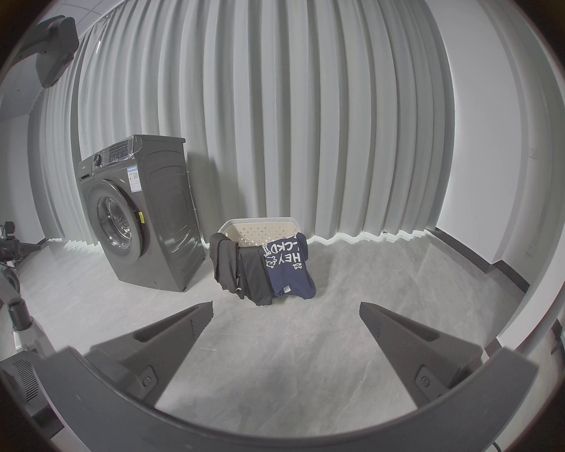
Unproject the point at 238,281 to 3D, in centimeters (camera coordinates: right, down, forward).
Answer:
(-18.8, 23.7, 64.5)

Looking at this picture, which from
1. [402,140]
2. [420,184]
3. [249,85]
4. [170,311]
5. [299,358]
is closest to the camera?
[299,358]

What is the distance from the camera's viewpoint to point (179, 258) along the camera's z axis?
788mm

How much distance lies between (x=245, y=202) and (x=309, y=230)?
0.538 m

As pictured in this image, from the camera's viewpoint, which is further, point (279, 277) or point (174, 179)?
point (174, 179)

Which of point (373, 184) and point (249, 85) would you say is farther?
point (373, 184)

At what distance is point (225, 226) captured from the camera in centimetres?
80.5

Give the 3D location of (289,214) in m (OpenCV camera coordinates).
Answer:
(0.059, -0.093, 1.233)

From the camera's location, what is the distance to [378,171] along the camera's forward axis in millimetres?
1082

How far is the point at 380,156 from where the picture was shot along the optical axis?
3.381 ft

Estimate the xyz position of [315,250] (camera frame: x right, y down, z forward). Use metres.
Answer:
(0.247, 0.189, 1.178)

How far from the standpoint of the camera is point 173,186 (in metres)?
0.742

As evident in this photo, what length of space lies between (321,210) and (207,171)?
3.005 ft

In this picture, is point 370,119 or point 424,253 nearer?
point 370,119

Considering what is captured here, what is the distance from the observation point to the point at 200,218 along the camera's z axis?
3.731 feet

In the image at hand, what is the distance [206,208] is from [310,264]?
2.864 ft

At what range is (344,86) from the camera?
2.698ft

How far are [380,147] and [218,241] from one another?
125.7cm

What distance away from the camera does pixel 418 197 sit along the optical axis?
1.145 metres

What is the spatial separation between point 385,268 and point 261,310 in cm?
83.5

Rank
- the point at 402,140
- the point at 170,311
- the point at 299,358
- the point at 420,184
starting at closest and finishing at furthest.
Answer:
the point at 299,358 → the point at 170,311 → the point at 402,140 → the point at 420,184

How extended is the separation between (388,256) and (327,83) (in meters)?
1.311

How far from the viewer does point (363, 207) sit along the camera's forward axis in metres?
1.184
